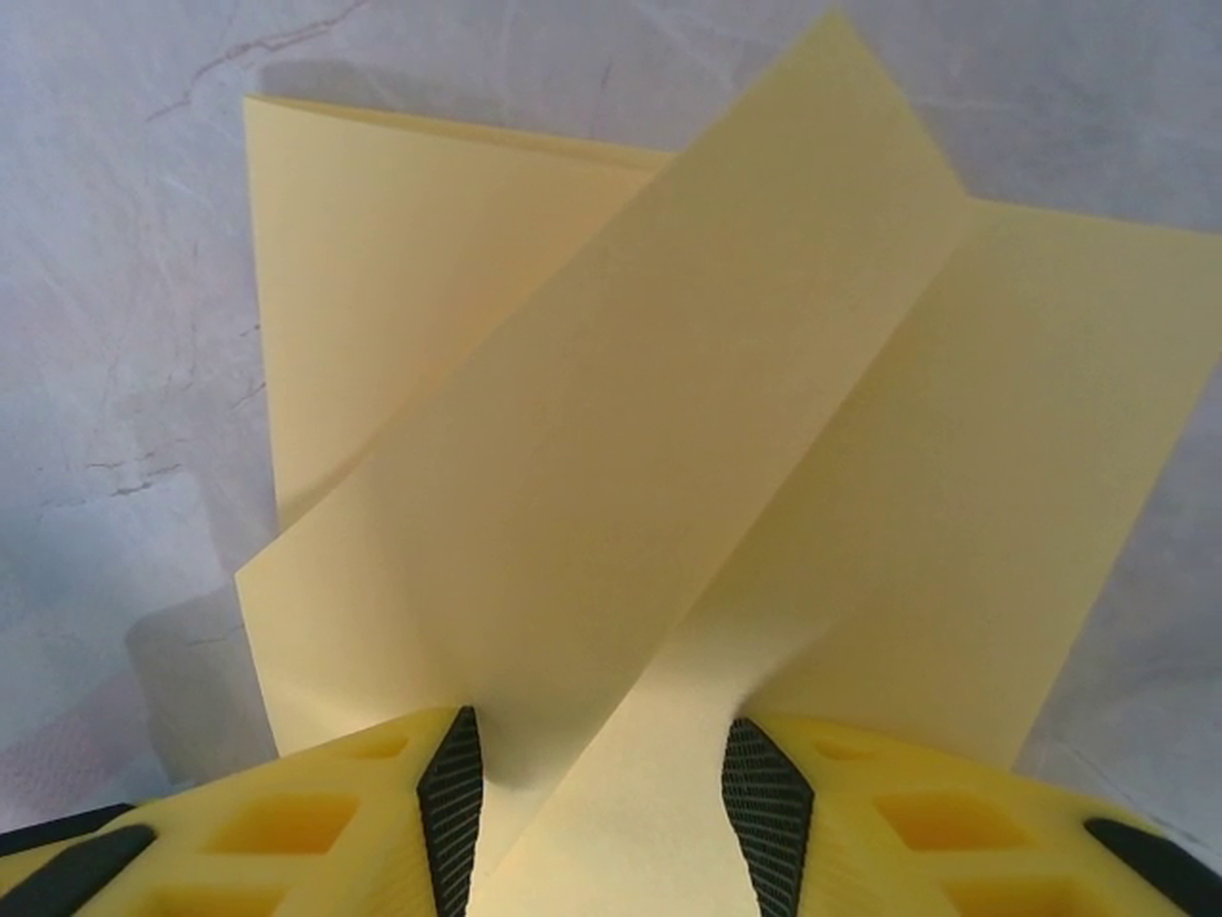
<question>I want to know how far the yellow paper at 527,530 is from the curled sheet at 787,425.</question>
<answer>Approximately 31 mm</answer>
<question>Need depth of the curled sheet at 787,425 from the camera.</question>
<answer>Approximately 70 mm</answer>
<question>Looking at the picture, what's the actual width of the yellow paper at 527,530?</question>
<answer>Approximately 33 mm</answer>
